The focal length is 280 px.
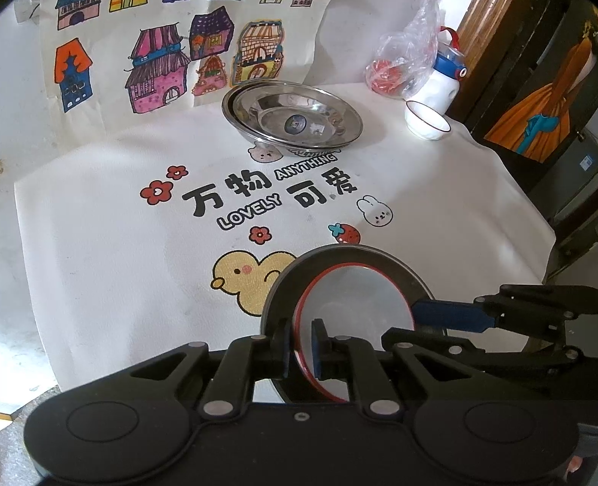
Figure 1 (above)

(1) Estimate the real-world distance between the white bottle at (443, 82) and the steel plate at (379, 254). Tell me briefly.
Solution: About 18.0 in apart.
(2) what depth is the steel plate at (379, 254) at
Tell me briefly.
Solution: I'd estimate 7.4 in.
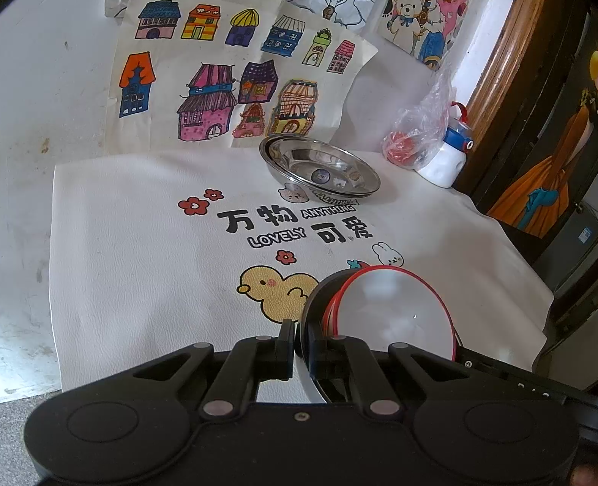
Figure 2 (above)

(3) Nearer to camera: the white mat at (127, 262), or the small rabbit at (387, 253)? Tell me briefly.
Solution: Should be the white mat.
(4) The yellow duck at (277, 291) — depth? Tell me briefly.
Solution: Its depth is about 8.9 in.
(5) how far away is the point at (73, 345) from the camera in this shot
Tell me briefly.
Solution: 5.2 in from the camera.
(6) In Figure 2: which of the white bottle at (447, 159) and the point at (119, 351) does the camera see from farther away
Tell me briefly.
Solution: The white bottle at (447, 159) is more distant.
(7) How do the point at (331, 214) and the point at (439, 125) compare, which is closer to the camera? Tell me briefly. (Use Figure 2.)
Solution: The point at (331, 214) sits closer.
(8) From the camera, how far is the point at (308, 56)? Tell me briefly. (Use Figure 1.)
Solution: I'd estimate 14.6 in.
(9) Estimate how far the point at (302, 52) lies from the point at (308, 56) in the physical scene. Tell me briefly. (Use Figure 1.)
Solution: ~0.5 in
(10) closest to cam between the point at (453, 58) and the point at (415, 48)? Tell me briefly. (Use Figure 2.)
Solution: The point at (415, 48) is closer.
